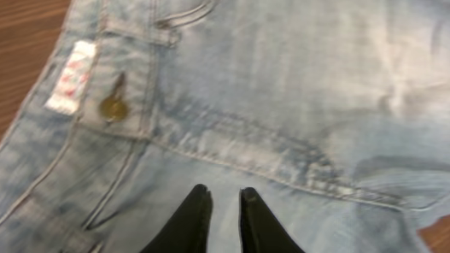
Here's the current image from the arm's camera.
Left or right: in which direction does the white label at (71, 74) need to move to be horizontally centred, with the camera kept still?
Right.
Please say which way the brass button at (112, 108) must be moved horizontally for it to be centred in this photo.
Right.
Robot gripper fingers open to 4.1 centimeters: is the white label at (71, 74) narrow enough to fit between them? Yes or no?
Yes.
